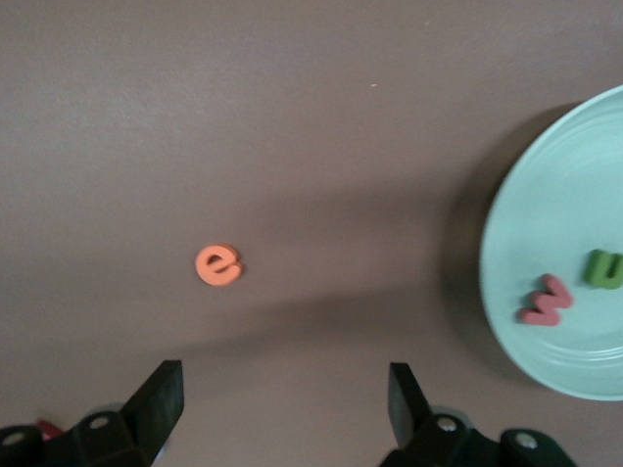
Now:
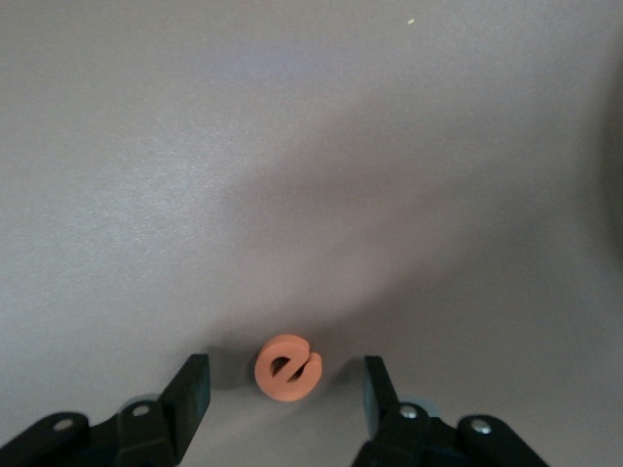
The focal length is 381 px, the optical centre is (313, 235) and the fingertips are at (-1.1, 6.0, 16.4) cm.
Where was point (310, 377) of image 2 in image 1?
[230, 274]
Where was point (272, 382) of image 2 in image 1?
[206, 269]
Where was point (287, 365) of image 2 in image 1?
[219, 262]
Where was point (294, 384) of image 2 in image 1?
[220, 275]
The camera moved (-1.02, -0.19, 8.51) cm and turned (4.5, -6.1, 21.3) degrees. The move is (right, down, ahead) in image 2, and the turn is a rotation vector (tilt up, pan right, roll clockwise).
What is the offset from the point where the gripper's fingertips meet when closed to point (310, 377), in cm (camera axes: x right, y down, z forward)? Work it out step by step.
Same point in image 1: (230, 274)
Lens distortion: small
Corrected for the turn = (230, 274) rotated by (-4.5, 6.1, -21.3) degrees = (295, 323)
Shift in y = 323 - 377 = -54 px
Pixels from centre = 323 - 235 = 88 px
Depth = (focal length * move down - pixels from centre * move ahead) / shift = (381 * (-0.19) - 88 * 8.51) / (-54) = (-72.39 - 748.88) / (-54) = -821.27 / (-54) = 15.2 cm
Right of the camera = (x - centre x) * depth / focal length = (310 - 313) * 15.2 / 381 = -0.1 cm
Down from the camera = (y - centre y) * depth / focal length = (377 - 235) * 15.2 / 381 = 5.7 cm
Offset = (right, down, depth) - fingertips = (-0.1, 5.7, 15.2) - (-1.1, 6.0, 16.4) = (1.0, -0.3, -1.2) cm
Between the fingers? yes
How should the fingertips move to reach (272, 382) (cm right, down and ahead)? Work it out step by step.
Same point in image 1: (206, 269)
Lens distortion: small
Corrected for the turn = (206, 269) rotated by (-4.5, 6.1, -21.3) degrees = (271, 327)
Shift in y = 327 - 382 = -55 px
Pixels from centre = 327 - 235 = 92 px
Depth = (focal length * move down - pixels from centre * move ahead) / shift = (381 * (-0.19) - 92 * 8.51) / (-55) = (-72.39 - 782.92) / (-55) = -855.31 / (-55) = 15.6 cm
Right of the camera = (x - centre x) * depth / focal length = (272 - 313) * 15.6 / 381 = -1.7 cm
Down from the camera = (y - centre y) * depth / focal length = (382 - 235) * 15.6 / 381 = 6.0 cm
Offset = (right, down, depth) - fingertips = (-1.7, 6.0, 15.6) - (-1.1, 6.0, 16.4) = (-0.6, 0.0, -0.8) cm
Between the fingers? yes
